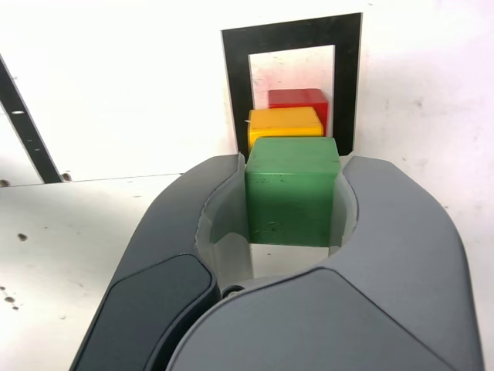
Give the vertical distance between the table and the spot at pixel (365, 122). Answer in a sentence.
Measured up from the table, the spot at pixel (365, 122) is at 0.0 cm.

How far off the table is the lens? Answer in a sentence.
The camera is 23.8 cm above the table.

